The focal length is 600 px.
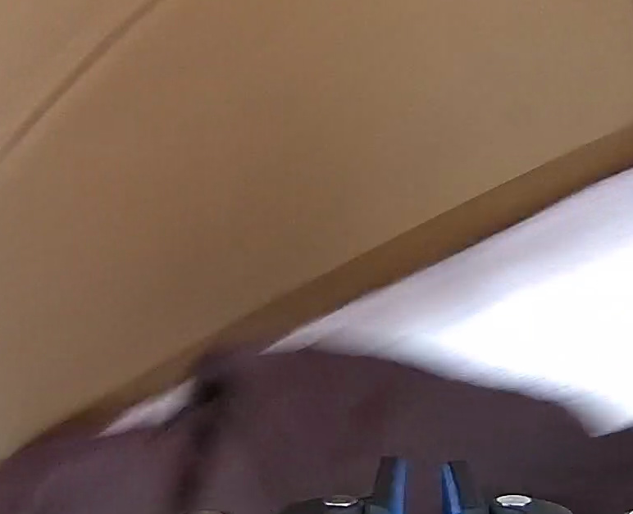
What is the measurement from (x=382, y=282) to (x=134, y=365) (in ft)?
0.45

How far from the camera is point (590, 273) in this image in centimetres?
20.9

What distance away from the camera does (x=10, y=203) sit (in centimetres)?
23.9

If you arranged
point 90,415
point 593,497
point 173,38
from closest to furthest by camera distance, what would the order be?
point 593,497 < point 173,38 < point 90,415

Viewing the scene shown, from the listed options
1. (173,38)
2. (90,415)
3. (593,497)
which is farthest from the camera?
(90,415)

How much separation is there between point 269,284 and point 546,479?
168mm

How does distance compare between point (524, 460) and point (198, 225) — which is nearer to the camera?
point (524, 460)

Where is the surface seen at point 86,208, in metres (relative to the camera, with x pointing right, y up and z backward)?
(-0.099, 0.023, -0.247)

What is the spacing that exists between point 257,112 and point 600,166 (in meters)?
0.15

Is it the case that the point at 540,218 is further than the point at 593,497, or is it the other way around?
the point at 540,218

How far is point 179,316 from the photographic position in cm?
29.4

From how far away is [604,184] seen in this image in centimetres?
23.1

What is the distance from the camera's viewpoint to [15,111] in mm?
214

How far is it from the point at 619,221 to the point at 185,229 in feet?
0.59

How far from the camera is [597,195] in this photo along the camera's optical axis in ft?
0.75

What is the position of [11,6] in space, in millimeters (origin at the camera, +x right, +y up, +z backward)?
(-116, 95, -193)

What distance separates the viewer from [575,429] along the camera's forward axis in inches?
6.65

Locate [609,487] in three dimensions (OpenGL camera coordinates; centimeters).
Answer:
(8.3, -6.5, -14.9)

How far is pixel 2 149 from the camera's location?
22.2 centimetres

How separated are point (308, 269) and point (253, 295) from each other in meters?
0.03

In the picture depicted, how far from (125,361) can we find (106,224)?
8.7 centimetres

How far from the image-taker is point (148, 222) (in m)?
0.26
